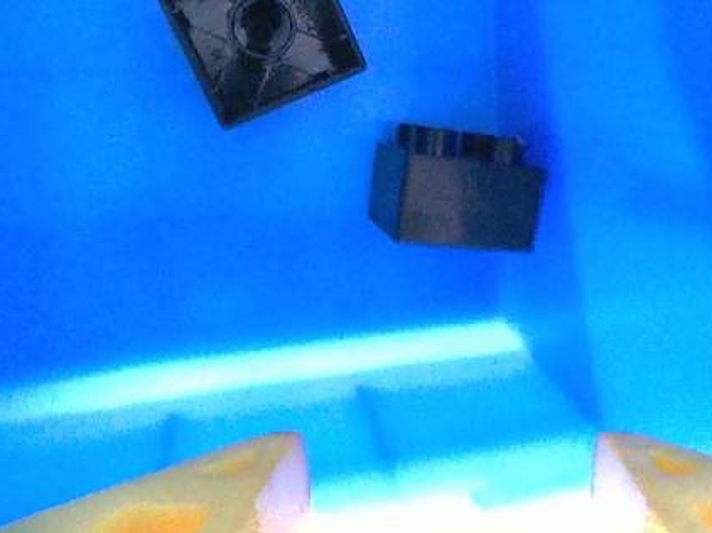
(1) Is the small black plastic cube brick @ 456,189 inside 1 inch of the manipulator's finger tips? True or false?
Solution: false
